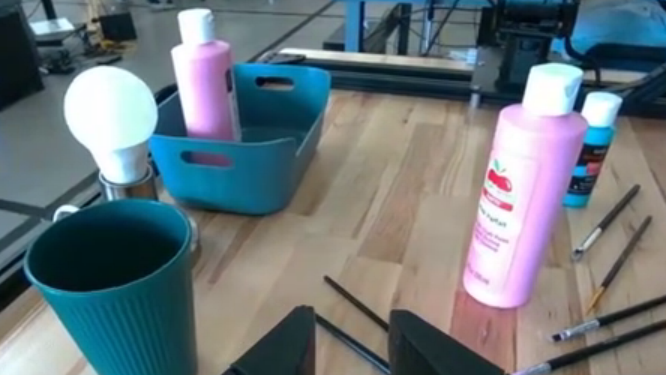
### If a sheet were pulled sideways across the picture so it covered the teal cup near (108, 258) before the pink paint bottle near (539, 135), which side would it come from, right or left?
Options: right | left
left

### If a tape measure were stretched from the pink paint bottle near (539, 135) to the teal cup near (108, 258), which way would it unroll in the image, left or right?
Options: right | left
left

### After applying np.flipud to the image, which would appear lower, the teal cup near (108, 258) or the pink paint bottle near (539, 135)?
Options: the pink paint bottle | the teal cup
the pink paint bottle

